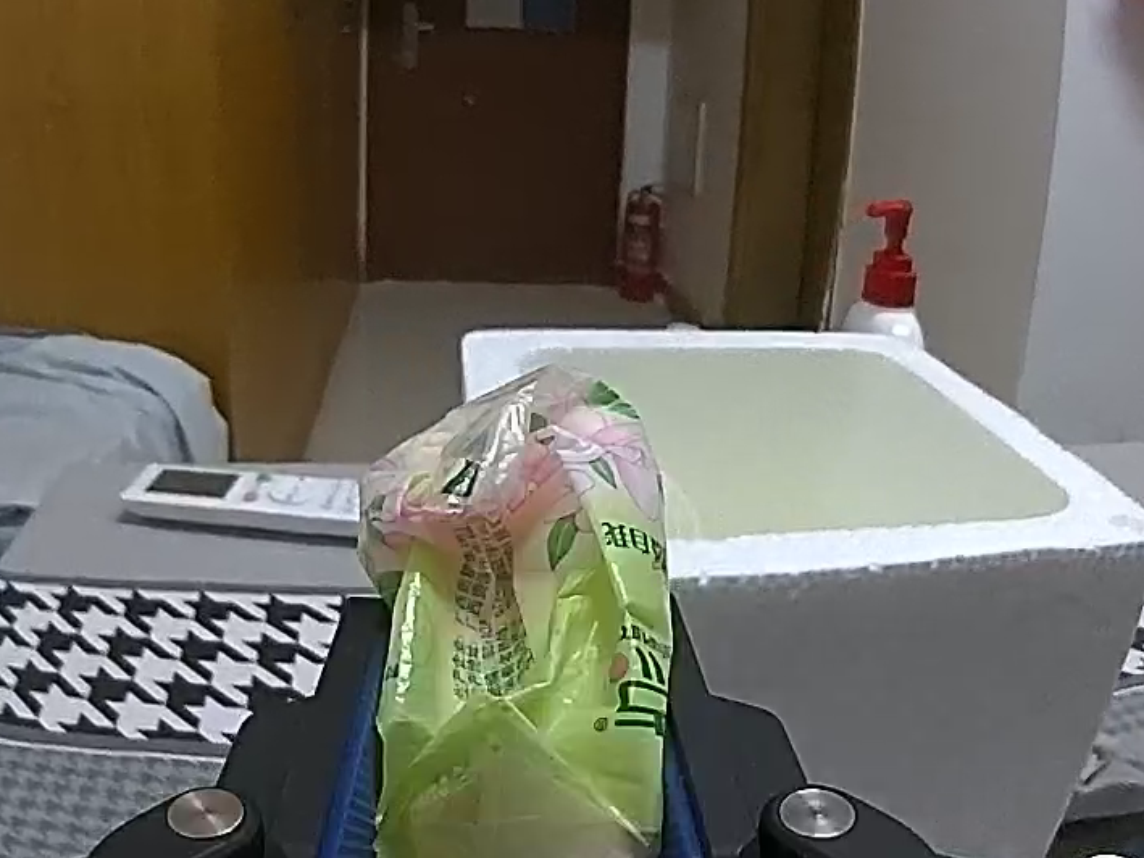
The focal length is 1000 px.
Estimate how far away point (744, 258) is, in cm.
300.0
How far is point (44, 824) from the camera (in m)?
0.310
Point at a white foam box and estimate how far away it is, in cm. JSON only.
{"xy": [897, 566], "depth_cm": 20.1}
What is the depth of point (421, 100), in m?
3.843
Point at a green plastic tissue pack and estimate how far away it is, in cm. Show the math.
Pixel: (512, 529)
Edge pixels: (381, 692), (667, 699)
Apparent span = sqrt((667 - 381)^2 + (699 - 692)^2) = 286 px
Real span: about 2.9 cm
Depth = focal length * real span / apparent span = 1000 * 2.9 / 286 = 10.1 cm
